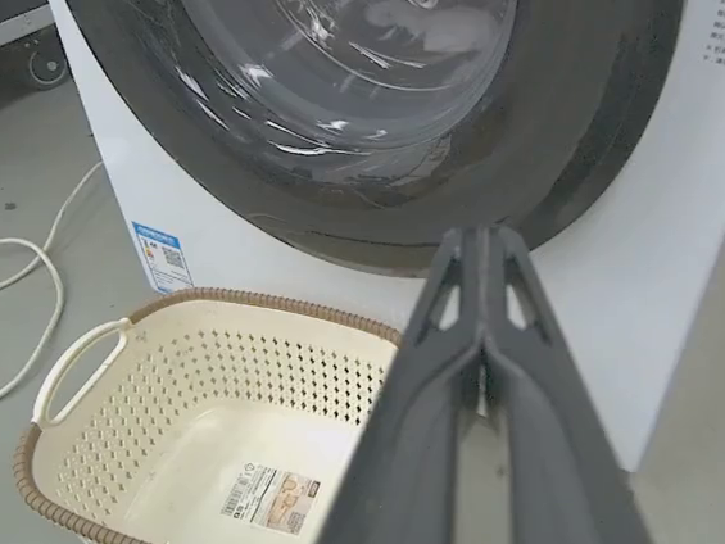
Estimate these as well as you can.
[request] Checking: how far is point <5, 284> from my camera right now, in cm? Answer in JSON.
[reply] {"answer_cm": 92.2}
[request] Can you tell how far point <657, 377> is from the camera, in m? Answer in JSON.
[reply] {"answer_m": 0.496}
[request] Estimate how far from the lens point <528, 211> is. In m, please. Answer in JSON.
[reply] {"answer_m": 0.403}
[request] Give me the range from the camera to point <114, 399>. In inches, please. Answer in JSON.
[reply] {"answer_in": 24.8}
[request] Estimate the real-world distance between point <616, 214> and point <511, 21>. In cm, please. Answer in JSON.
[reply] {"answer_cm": 15.5}
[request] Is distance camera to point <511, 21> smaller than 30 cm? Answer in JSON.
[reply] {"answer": false}
